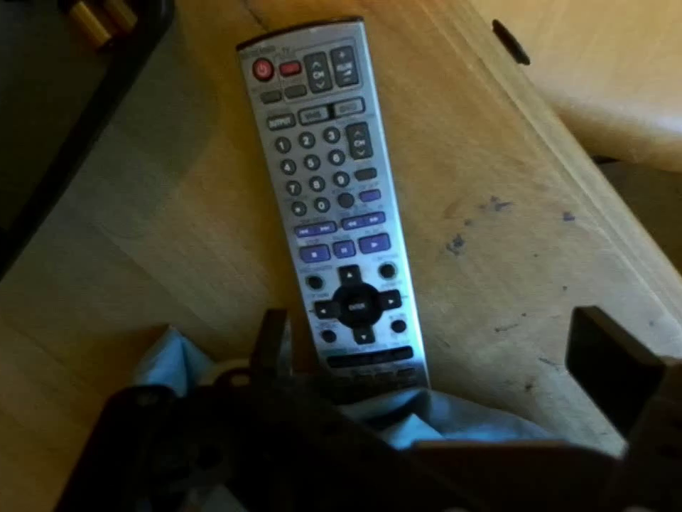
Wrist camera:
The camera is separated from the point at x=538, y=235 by 237 millimetres.
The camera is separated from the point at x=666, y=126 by 542 millimetres.
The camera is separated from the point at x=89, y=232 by 254 millimetres.
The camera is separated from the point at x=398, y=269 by 227 millimetres.
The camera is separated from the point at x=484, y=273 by 247 millimetres.
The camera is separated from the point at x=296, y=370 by 276 millimetres.
